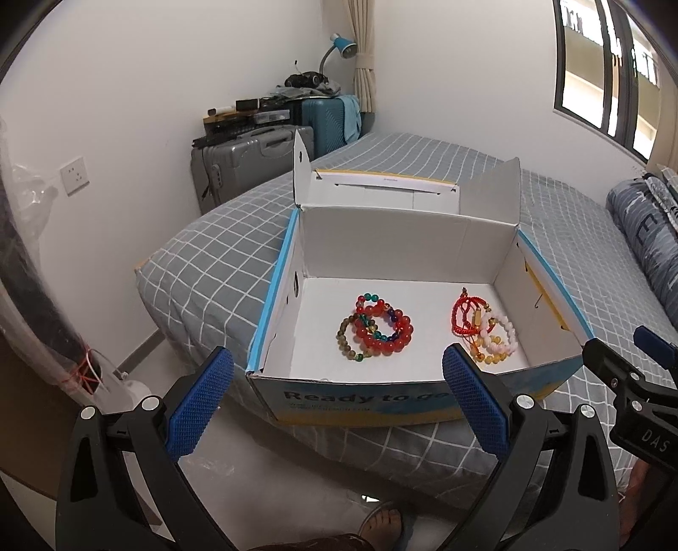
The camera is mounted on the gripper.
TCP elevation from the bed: 16.1 cm
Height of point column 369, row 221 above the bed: 10.4 cm
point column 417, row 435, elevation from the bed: 0.0 cm
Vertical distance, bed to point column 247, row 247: 0.0 cm
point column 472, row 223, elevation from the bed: 11.8 cm
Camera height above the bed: 27.7 cm
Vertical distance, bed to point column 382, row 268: 2.7 cm
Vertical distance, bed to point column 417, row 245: 7.4 cm
